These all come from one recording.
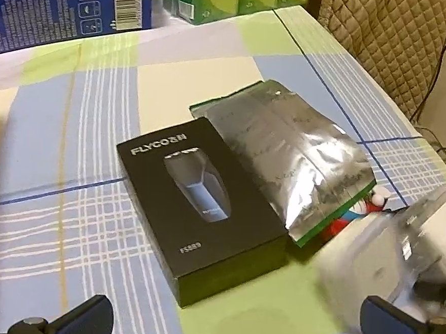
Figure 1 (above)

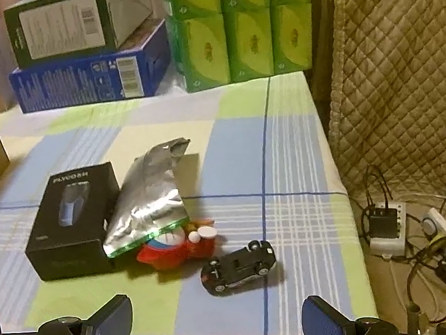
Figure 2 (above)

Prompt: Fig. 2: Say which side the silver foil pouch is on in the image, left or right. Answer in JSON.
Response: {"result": "left"}

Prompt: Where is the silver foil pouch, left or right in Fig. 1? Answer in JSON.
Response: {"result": "right"}

